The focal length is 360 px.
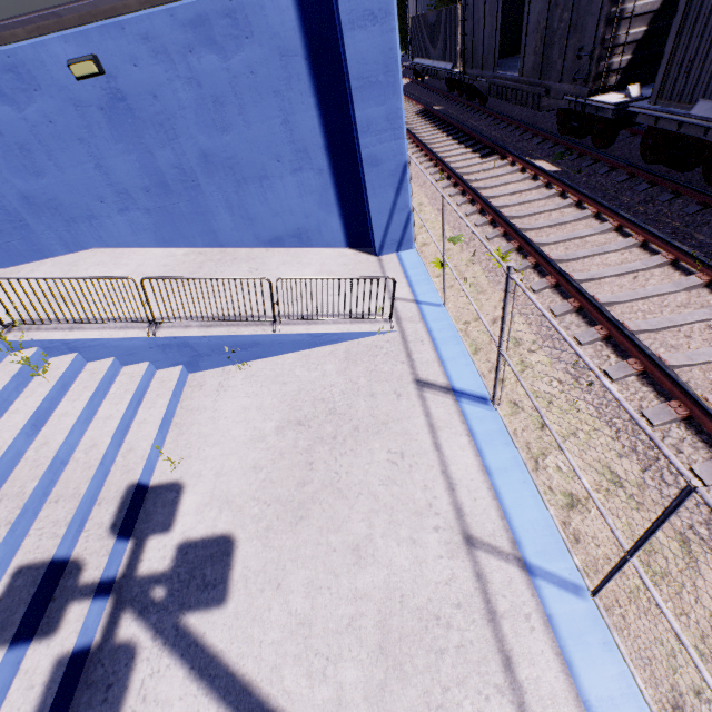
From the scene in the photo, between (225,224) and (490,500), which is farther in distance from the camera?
(225,224)

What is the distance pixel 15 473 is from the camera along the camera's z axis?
468 cm

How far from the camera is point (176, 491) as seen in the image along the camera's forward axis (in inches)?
192

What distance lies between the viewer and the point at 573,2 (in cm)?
985

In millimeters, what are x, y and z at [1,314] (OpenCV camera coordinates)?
(-6567, -773, 6598)

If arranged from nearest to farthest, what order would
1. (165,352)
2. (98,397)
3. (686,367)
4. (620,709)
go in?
(620,709) < (686,367) < (98,397) < (165,352)

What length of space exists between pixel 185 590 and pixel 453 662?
9.36 ft

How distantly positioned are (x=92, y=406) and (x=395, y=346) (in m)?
4.95

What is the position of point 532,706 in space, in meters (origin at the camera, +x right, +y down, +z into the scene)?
(1.40, 2.78, 2.82)

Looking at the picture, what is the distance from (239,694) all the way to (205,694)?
13.1 inches

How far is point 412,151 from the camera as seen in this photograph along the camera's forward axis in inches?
574

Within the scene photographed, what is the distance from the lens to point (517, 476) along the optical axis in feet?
13.7

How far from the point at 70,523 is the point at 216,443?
1848 mm

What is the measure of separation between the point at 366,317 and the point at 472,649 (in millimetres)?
4819

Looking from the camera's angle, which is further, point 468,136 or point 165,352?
point 468,136

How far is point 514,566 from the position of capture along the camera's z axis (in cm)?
353

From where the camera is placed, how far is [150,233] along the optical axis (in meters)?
8.34

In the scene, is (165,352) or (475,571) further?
(165,352)

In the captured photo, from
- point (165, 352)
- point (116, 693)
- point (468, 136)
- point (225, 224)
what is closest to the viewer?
point (116, 693)

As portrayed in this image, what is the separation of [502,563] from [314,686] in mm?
2061

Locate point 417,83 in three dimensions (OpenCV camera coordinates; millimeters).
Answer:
(4992, -21991, 28781)

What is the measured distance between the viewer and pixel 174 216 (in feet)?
26.8

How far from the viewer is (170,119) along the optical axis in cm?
698
